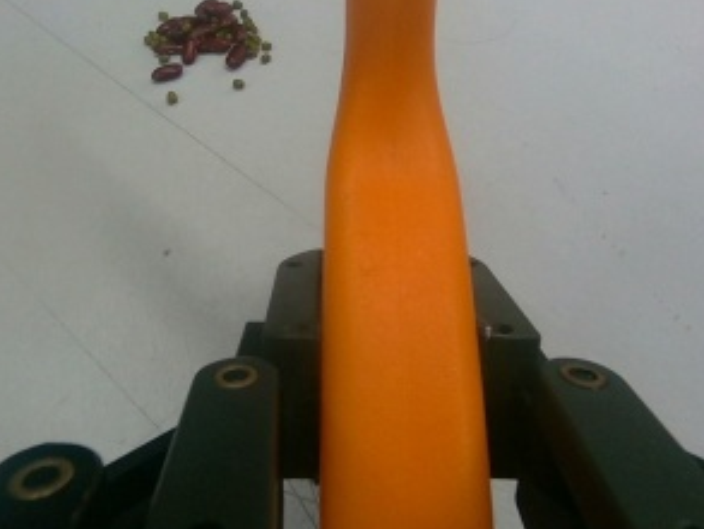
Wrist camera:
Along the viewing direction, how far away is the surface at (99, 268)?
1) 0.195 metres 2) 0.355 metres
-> 1
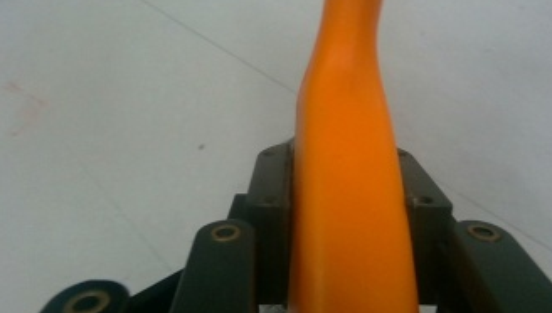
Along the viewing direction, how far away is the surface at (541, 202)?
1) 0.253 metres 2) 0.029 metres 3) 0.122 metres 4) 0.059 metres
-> 3
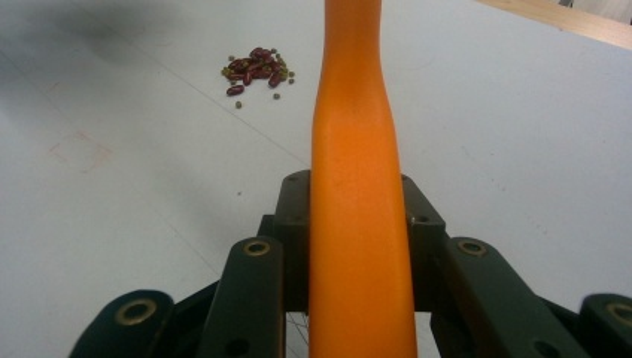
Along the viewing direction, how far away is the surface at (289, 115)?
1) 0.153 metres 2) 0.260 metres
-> 2
